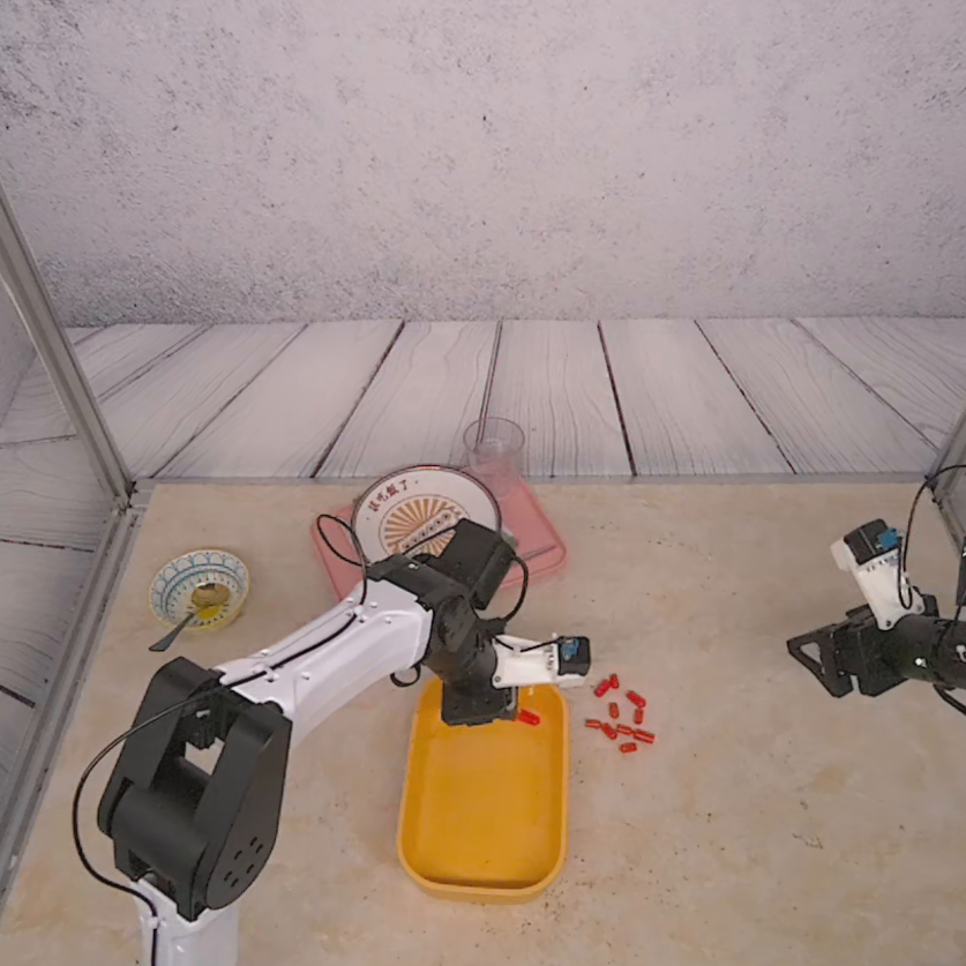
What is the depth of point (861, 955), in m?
0.834
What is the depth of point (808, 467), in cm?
127.1
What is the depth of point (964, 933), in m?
0.842
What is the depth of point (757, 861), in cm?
88.6
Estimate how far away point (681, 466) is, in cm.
127.0
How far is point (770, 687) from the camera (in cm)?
102.3
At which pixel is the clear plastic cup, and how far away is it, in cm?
(494, 446), 122.3 cm
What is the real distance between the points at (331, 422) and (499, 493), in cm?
24.9
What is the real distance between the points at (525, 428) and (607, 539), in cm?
19.0
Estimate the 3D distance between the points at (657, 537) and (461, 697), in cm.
45.8
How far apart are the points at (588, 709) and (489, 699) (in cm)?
22.0
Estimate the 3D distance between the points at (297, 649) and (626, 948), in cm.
48.6
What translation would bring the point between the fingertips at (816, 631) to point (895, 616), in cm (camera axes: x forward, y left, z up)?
-9.6, -3.3, 2.3
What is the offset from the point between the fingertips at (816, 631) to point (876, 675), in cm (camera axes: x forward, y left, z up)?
-10.1, -1.5, -2.9
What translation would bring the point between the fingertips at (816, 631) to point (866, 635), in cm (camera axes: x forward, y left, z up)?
-10.8, -0.2, 0.8
